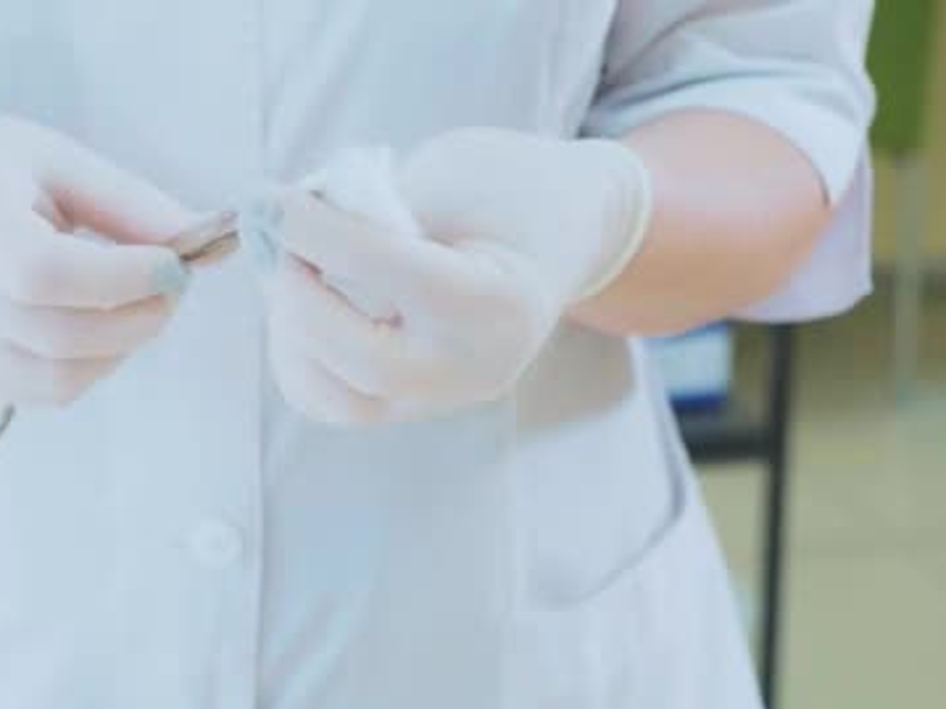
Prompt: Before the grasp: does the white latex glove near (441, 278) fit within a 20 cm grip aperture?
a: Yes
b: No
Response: a

